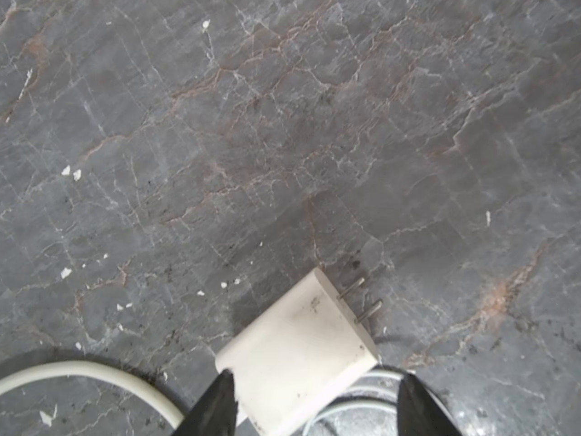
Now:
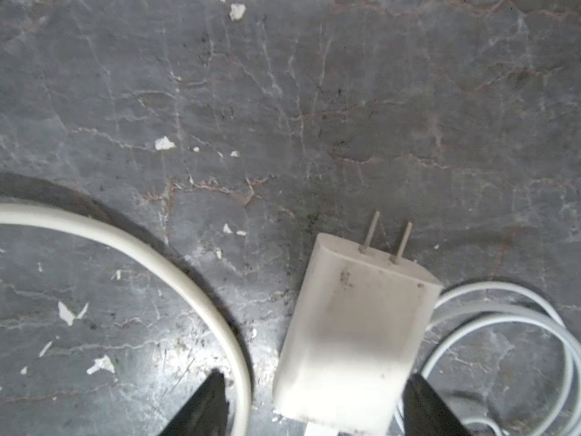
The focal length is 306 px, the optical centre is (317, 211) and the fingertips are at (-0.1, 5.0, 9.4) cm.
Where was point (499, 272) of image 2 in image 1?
[319, 236]
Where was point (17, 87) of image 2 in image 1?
out of view
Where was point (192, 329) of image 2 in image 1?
[124, 393]
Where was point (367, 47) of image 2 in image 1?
[154, 148]
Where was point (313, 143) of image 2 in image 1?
[148, 222]
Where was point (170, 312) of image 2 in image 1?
[106, 386]
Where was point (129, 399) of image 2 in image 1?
out of view
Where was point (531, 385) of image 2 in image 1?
[405, 315]
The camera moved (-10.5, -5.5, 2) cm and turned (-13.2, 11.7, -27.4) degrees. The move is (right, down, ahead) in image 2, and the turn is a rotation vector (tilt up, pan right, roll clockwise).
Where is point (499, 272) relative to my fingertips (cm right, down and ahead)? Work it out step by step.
Match in image 1: (319, 236)
Lens distortion: small
With the camera's turn undone = (319, 236) rotated by (13.2, -11.7, 27.4) degrees = (262, 150)
Shift in x = 262 − 499 = -237 px
Pixels from centre = 262 − 317 = -55 px
Depth = (focal length × move right − pixels from centre × move ahead) / shift = (306 × (-10.5) − (-55) × 2) / (-237) = (-3213 − (-110)) / (-237) = -3103 / (-237) = 13.1 cm
Right of the camera ≈ 7.9 cm
Down from the camera ≈ 2.5 cm
Offset = (right, down, depth) − fingertips = (7.9, 2.5, 13.1) − (-0.1, 5.0, 9.4) = (8.0, -2.5, 3.7) cm
Would the fingertips close on that exact spot? no
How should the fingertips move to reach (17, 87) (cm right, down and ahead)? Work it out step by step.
Match in image 1: out of view, so can't triangulate
Depth by eye ≈ 10.8 cm
Right of the camera ≈ -10.6 cm
Down from the camera ≈ -4.1 cm
Offset = (right, down, depth) − fingertips = (-10.6, -4.1, 10.8) − (-0.1, 5.0, 9.4) = (-10.5, -9.1, 1.4) cm
Would the fingertips close on that exact spot? no
